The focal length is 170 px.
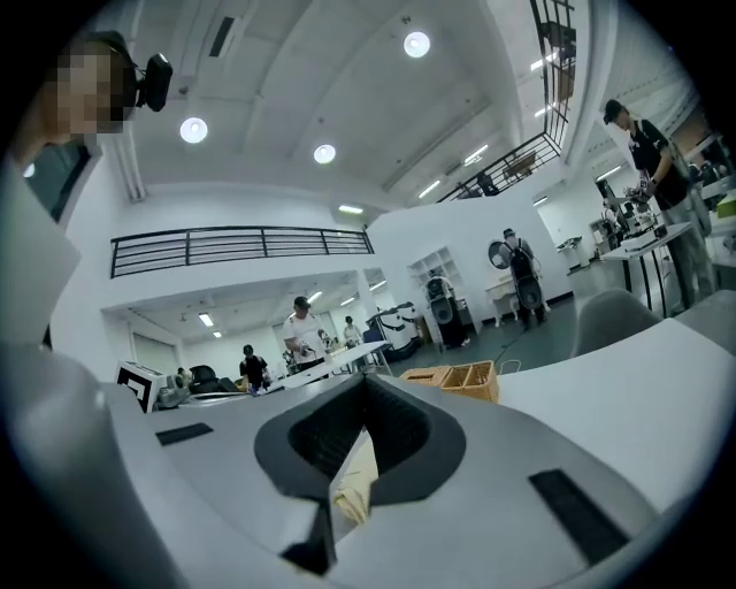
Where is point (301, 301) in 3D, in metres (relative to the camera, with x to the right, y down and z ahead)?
(-0.835, 0.146, 2.110)

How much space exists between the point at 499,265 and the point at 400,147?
5.246m

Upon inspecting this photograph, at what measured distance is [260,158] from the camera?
11.907 feet

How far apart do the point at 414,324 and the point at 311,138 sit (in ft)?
18.821

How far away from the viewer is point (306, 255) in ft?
12.175

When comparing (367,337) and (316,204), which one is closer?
(367,337)

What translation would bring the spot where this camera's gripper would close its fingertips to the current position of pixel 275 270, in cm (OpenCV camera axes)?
(-180.7, -43.7, 305.0)

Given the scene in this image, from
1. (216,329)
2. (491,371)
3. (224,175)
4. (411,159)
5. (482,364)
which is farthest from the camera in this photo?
(411,159)

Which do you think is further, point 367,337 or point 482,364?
point 367,337

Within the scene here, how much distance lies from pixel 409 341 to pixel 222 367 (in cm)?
657.6

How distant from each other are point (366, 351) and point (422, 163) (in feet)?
24.386

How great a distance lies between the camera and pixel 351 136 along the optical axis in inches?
164.19

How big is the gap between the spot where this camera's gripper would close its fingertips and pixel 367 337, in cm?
350.0

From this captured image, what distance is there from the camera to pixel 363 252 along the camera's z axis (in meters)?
5.376

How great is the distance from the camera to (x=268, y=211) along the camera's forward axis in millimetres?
3696

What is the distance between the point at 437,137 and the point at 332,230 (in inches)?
207.53

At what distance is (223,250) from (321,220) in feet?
9.009

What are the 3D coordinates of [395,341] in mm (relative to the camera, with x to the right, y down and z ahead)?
(555, 1037, 3444)

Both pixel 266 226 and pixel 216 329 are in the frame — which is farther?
pixel 216 329

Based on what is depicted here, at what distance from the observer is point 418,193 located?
304.75 inches

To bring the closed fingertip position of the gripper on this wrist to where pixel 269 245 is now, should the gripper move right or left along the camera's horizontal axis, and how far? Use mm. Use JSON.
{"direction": "left", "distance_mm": 2140}

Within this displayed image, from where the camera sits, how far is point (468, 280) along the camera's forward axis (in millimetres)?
3357

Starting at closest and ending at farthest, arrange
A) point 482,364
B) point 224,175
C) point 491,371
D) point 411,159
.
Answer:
1. point 491,371
2. point 482,364
3. point 224,175
4. point 411,159

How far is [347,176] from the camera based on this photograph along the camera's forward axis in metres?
5.764

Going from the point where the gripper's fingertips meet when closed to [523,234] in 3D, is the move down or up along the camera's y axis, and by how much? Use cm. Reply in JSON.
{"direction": "up", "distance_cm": 111.6}

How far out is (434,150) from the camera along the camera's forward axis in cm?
528.4

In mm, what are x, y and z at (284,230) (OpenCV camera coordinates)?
(-1980, -1425, 3776)
